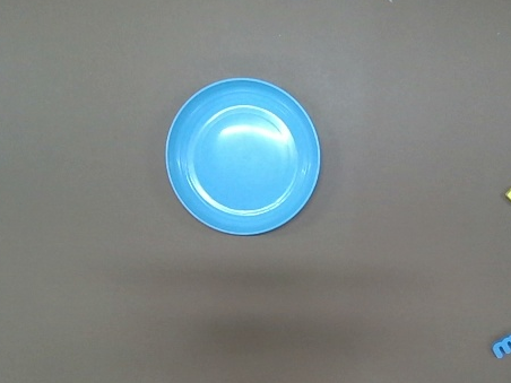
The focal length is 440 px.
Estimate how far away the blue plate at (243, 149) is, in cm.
55.3
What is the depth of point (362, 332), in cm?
62.5
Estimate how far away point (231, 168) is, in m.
0.576
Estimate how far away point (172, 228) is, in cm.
59.3
